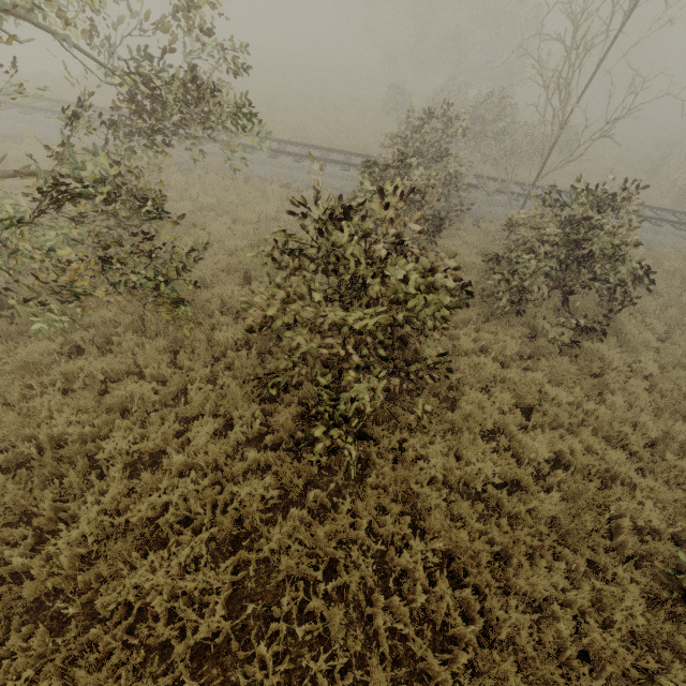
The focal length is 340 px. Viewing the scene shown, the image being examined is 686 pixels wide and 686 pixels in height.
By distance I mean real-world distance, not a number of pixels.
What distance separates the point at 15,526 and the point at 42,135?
15.0m

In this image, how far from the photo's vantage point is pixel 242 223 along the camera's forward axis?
33.9 feet

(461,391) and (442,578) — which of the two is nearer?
(442,578)

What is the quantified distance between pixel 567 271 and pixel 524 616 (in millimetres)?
7000

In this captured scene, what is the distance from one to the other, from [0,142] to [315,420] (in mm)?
16279

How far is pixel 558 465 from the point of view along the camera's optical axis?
625 cm

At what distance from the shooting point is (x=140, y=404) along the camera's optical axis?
223 inches

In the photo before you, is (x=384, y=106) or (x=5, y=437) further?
(x=384, y=106)

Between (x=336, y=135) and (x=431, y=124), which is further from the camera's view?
(x=336, y=135)

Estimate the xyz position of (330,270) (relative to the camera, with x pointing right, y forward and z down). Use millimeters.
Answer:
(-171, 4770, -1006)

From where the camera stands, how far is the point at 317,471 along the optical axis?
5.55 m

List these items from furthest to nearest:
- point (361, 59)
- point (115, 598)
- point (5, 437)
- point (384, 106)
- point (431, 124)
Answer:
point (361, 59)
point (384, 106)
point (431, 124)
point (5, 437)
point (115, 598)

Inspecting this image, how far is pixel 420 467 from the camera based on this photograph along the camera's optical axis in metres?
5.63

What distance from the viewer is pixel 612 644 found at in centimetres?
385

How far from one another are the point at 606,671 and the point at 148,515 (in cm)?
576

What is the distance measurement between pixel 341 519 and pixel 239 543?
142 cm

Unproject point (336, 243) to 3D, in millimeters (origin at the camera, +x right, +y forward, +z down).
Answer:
(-88, 4352, -1258)

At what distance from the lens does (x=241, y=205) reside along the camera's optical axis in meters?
11.7

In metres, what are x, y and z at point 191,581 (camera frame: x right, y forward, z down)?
(-1.76, 3.99, 2.77)

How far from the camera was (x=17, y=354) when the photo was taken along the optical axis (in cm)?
545

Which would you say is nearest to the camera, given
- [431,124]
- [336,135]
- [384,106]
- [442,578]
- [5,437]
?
[442,578]

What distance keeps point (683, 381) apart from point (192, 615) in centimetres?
1058

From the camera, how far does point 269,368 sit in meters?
6.34
